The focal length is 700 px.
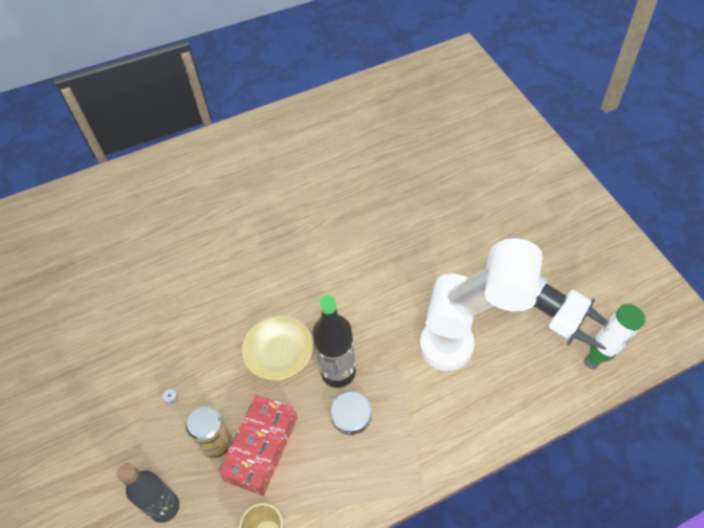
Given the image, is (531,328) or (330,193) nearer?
(531,328)

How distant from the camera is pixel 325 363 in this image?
1382 mm

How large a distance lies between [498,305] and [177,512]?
28.71 inches

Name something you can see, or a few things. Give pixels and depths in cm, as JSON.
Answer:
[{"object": "can", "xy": [351, 413], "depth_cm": 140.9}, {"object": "bottle", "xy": [149, 492], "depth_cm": 122.4}, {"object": "box", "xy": [259, 445], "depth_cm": 135.7}]

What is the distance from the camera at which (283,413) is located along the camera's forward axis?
1390mm

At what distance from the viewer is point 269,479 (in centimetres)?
136.9

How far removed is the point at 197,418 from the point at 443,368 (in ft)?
1.681

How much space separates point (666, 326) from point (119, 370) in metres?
1.201

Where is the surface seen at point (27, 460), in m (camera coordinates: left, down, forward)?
(0.650, 0.394, 1.430)

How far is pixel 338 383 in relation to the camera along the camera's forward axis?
145.9 cm

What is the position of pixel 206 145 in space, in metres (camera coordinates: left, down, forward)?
(0.385, -0.316, 1.873)

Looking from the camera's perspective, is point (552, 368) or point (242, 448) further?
point (552, 368)

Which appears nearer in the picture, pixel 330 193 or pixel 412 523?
pixel 330 193

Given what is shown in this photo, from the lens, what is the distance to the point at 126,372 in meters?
1.524

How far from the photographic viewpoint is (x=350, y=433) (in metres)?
1.405

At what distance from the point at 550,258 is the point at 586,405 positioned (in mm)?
368

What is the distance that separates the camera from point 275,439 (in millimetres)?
1362

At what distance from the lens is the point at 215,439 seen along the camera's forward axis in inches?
52.44
